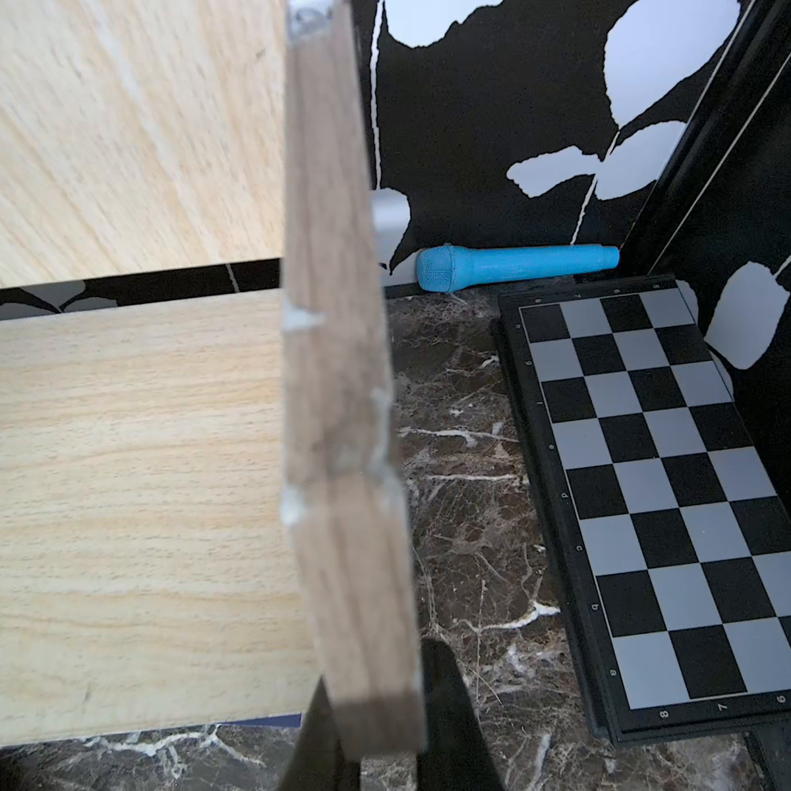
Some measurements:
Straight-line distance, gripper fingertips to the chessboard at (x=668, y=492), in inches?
about 13.7 inches
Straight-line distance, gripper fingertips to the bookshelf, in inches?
about 5.1 inches
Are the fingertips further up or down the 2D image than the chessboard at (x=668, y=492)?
down
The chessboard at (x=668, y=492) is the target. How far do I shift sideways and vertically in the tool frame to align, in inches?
right: 8.9 inches, then down: 5.1 inches
